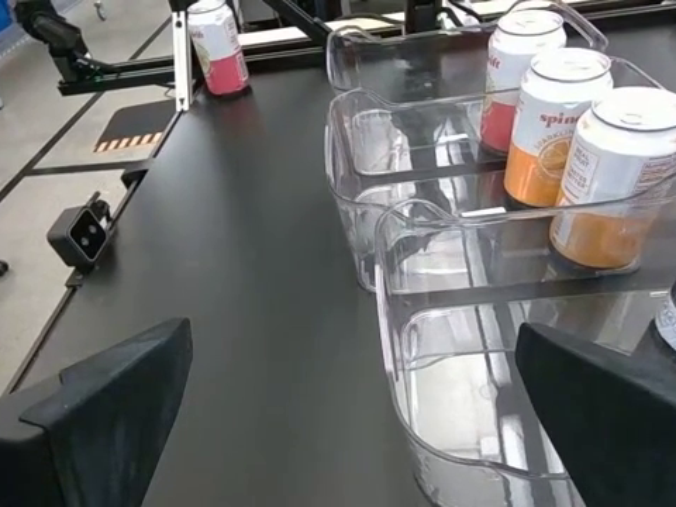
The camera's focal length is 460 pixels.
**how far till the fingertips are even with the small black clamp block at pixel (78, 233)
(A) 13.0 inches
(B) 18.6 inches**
(A) 13.0 inches

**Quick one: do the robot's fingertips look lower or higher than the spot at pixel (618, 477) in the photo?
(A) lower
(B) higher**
(B) higher

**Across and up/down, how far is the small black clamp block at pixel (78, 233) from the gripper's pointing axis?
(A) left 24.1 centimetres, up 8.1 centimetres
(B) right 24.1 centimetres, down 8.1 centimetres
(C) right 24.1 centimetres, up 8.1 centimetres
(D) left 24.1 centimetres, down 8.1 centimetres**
(D) left 24.1 centimetres, down 8.1 centimetres

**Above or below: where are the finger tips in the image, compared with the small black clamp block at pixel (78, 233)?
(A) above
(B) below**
(B) below

